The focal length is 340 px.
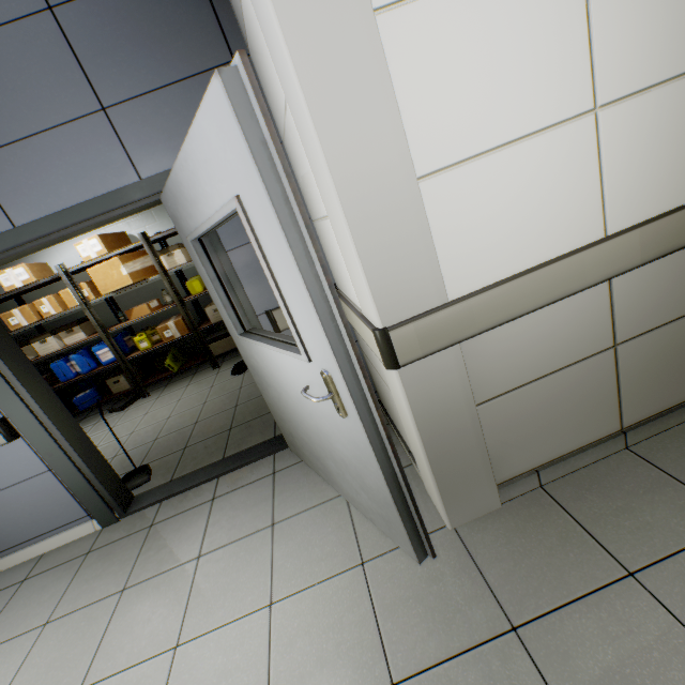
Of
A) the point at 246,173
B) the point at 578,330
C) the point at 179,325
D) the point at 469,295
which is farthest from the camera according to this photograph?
the point at 179,325

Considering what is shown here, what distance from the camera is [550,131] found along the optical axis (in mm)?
1258

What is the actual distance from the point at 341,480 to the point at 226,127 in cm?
175

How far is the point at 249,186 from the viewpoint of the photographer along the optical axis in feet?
3.56

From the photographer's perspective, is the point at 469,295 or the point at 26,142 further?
the point at 26,142

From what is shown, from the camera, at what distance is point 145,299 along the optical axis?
19.2 feet

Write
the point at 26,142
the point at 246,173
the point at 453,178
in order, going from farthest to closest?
the point at 26,142 → the point at 453,178 → the point at 246,173

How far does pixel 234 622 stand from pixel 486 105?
250 centimetres

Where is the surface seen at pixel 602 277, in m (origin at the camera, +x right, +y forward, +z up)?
(1.08, 1.42, 0.27)

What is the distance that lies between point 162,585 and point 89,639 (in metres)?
0.41

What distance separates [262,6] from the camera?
1.05m

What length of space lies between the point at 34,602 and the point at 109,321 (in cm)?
453

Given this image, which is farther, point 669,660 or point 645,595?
point 645,595

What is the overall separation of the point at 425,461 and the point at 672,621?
94 cm

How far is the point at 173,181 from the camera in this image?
5.58ft

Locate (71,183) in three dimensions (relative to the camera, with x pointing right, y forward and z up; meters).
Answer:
(-1.65, 2.08, 0.97)

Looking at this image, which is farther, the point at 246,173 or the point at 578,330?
the point at 578,330

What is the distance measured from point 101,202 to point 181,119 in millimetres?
712

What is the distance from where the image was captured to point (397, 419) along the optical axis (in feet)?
7.22

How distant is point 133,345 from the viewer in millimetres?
5793

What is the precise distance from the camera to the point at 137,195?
2.14 m

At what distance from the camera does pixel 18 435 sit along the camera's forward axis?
248 centimetres

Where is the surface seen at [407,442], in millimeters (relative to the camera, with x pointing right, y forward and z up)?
(417, 2205, -644)
